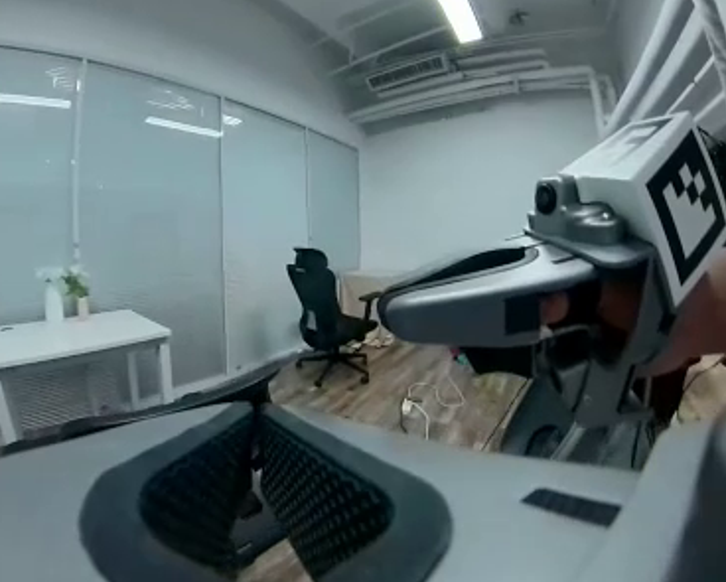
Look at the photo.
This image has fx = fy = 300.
Less than 4 m from the camera: is that where the point at [192, 190] is? Return a boolean.
True
camera to the point at [320, 235] distance pls
About 3.1 m
nearer the camera? the point at [519, 103] or the point at [206, 283]
The point at [206, 283]
